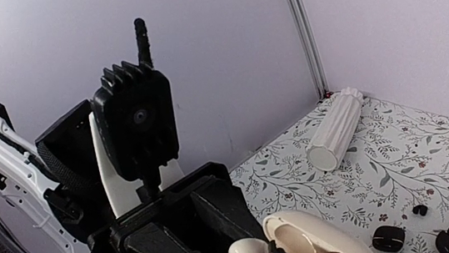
(1) The ribbed white cylinder: how wide?
a. 7.5 cm
b. 14.0 cm
c. 26.2 cm
d. 48.9 cm
Solution: a
(2) Let me know the depth of the small white earbud located at <247, 252>.
a. 8.8 cm
b. 16.5 cm
Solution: a
(3) For my depth test, please say which of the ribbed white cylinder and the lid located at <311, 240> is the farther object.
a. the ribbed white cylinder
b. the lid
Solution: a
